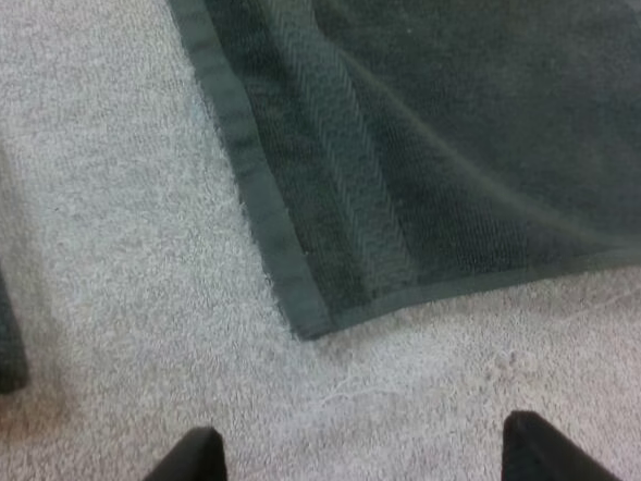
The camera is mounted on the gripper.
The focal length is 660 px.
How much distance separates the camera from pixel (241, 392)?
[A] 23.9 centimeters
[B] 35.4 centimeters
[A] 23.9 centimeters
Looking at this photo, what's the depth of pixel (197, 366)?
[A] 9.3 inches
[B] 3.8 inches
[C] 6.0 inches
[A] 9.3 inches
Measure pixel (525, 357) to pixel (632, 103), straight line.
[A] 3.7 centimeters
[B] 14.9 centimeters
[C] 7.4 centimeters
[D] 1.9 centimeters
[B] 14.9 centimeters
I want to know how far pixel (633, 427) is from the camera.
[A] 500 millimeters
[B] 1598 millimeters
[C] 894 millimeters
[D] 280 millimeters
[D] 280 millimeters
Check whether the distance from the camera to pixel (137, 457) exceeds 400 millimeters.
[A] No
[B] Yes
[A] No
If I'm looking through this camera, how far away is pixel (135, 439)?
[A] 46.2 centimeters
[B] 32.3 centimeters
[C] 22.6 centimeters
[C] 22.6 centimeters
